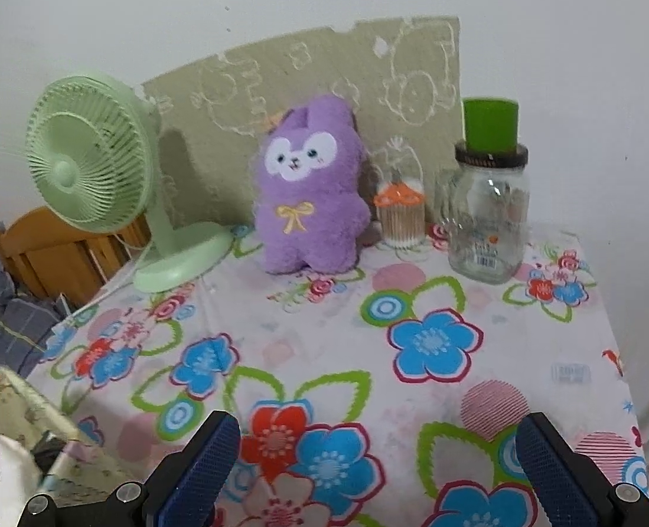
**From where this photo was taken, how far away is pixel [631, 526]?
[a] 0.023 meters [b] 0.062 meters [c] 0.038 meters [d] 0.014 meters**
[c]

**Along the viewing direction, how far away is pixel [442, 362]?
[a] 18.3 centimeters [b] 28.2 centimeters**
[b]

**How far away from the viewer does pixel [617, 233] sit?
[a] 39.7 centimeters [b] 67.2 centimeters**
[a]

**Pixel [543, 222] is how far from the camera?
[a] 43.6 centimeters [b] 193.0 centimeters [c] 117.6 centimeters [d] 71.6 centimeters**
[a]

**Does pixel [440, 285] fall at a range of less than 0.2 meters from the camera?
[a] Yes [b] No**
[b]

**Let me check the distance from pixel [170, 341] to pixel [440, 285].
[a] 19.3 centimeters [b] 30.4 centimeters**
[b]

